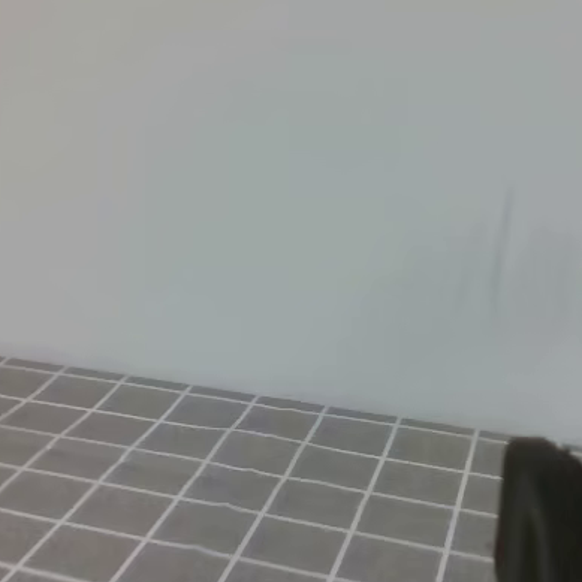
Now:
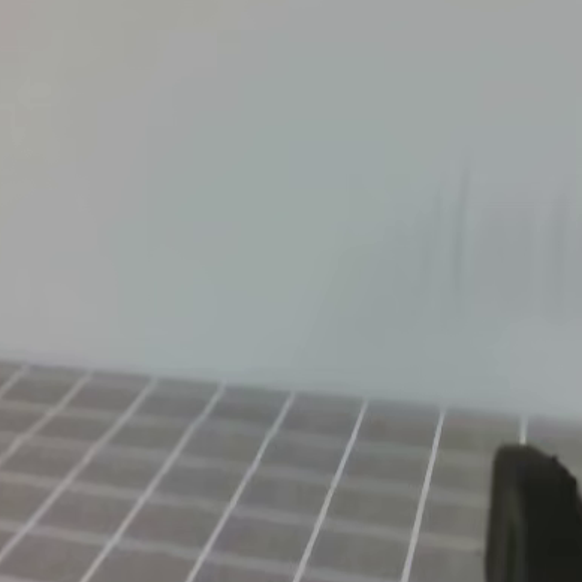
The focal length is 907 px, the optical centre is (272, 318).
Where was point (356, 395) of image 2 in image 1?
[389, 413]
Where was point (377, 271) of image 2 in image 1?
[417, 288]
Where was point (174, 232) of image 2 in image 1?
[216, 241]
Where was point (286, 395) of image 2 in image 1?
[319, 408]
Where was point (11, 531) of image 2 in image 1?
[45, 525]
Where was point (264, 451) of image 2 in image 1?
[296, 461]
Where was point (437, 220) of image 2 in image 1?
[479, 241]
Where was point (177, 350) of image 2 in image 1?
[212, 358]
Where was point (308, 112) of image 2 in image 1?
[357, 129]
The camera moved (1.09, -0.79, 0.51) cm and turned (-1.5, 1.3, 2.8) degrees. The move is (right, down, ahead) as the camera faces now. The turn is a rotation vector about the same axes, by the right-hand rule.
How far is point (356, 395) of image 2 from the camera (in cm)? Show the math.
In image 1: (389, 413)
Lens distortion: small
Corrected for the turn = (389, 413) rotated by (1.5, -1.3, -2.8) degrees = (372, 384)
Shift in x = 372 - 356 = 16 px
Pixels from centre = 372 - 272 = 100 px
Depth = (focal length * move right - pixels from centre * move ahead) / shift = (907 * 1.09 - 100 * 0.51) / 16 = (988.63 - 51) / 16 = 937.63 / 16 = 58.6 cm
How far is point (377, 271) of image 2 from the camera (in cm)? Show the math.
In image 1: (417, 288)
Lens distortion: small
Corrected for the turn = (417, 288) rotated by (1.5, -1.3, -2.8) degrees = (394, 258)
Shift in x = 394 - 377 = 17 px
Pixels from centre = 394 - 272 = 122 px
Depth = (focal length * move right - pixels from centre * move ahead) / shift = (907 * 1.09 - 122 * 0.51) / 17 = (988.63 - 62.22) / 17 = 926.41 / 17 = 54.5 cm
